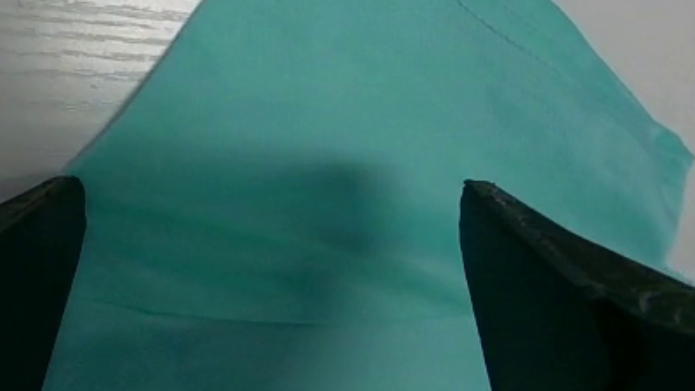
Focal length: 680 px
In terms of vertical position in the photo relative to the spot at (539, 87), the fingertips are further down.
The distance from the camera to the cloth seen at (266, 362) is 17.6 centimeters.
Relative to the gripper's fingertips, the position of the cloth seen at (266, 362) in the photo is lower.
